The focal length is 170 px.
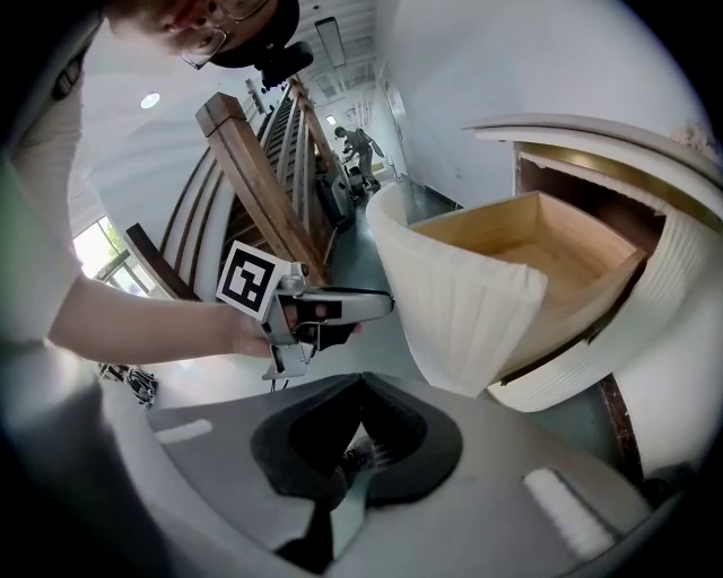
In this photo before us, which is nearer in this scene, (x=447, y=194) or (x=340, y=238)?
(x=447, y=194)

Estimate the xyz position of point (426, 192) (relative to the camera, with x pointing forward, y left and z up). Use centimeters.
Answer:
(232.8, -100.8, 145.6)

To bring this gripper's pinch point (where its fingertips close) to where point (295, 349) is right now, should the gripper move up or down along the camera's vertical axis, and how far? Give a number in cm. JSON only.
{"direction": "down", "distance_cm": 2.2}

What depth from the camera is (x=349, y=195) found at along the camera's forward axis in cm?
238.6

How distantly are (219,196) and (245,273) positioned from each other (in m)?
2.72

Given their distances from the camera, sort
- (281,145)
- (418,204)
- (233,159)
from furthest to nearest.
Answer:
(418,204) > (281,145) > (233,159)

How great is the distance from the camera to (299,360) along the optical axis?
7.64 inches

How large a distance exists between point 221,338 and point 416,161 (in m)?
3.22

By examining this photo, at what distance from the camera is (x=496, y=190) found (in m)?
0.83

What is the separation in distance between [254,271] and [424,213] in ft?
6.74

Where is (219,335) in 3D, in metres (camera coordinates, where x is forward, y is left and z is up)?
(0.174, 0.176, -0.061)

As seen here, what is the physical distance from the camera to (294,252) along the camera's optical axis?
0.87m

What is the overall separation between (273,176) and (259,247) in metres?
1.00

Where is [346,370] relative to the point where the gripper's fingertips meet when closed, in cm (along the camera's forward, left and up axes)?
(71.0, 6.6, -37.1)

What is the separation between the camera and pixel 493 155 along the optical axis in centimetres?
71.9

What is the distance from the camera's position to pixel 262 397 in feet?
0.23

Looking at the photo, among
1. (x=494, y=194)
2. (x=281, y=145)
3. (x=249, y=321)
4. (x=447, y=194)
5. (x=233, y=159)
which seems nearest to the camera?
(x=249, y=321)

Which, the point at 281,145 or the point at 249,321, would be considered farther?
the point at 281,145

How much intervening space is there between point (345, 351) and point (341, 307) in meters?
0.79

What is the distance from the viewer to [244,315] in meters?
0.18

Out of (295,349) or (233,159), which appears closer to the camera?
(295,349)

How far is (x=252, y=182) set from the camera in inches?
24.35

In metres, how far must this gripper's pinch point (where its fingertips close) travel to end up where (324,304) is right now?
0.09

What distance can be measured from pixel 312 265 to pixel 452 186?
158.1cm

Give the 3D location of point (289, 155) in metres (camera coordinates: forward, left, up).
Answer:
(1.157, 0.590, 1.104)

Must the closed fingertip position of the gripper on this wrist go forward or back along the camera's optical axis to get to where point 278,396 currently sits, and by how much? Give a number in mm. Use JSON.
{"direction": "back", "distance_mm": 35}

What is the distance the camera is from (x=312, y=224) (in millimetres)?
1450
